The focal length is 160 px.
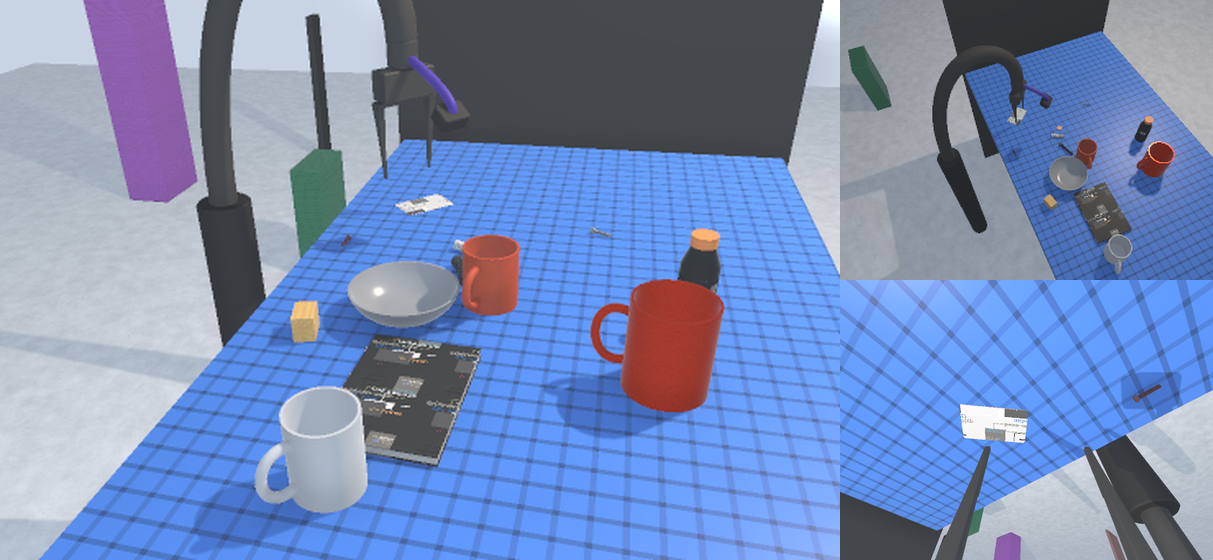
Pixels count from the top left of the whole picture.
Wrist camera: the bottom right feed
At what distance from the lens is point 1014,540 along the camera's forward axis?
2.113 m

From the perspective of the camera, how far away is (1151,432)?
1.207m

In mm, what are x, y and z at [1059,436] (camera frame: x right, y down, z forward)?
(46, 23, 228)

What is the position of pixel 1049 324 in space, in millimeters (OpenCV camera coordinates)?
(21, -89, 153)

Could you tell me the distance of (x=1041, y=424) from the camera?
216 millimetres

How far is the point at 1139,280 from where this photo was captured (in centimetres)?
13.5

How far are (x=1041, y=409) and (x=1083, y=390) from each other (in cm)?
5.4

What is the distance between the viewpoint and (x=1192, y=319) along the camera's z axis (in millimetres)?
150

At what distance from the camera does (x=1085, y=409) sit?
0.203 metres

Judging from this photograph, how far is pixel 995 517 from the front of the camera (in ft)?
6.347

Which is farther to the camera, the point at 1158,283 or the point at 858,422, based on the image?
the point at 858,422

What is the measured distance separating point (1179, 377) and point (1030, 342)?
168 mm

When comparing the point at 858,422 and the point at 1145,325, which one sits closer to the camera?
the point at 1145,325

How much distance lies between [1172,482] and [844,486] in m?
2.158

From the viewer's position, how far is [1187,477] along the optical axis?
4.899ft

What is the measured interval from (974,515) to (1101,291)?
1494 millimetres

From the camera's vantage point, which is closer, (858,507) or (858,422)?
(858,422)
